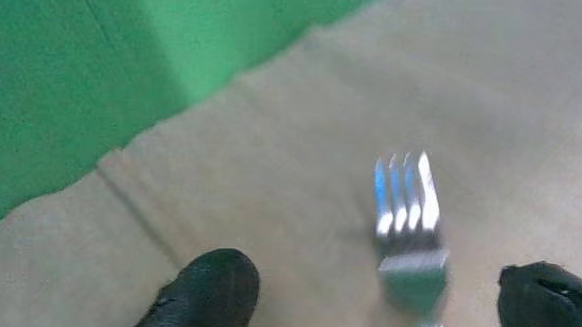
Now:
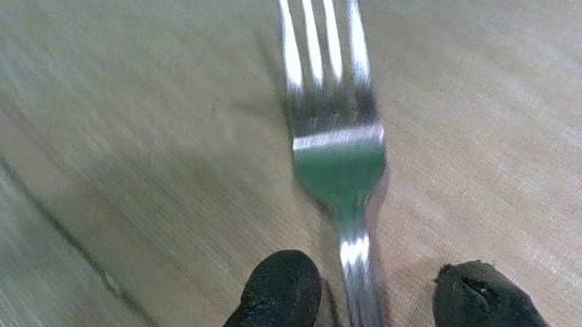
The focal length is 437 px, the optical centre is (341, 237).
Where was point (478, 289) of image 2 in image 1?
on the gripper
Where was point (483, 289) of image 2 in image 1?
on the gripper
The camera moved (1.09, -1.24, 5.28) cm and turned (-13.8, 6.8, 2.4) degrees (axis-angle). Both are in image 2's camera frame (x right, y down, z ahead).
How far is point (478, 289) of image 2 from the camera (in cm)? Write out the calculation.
In image 1: it moves with the camera, so can't triangulate
Depth by eye ≈ 8.0 cm
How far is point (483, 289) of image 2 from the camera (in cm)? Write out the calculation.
In image 1: it moves with the camera, so can't triangulate
Depth by eye ≈ 7.8 cm
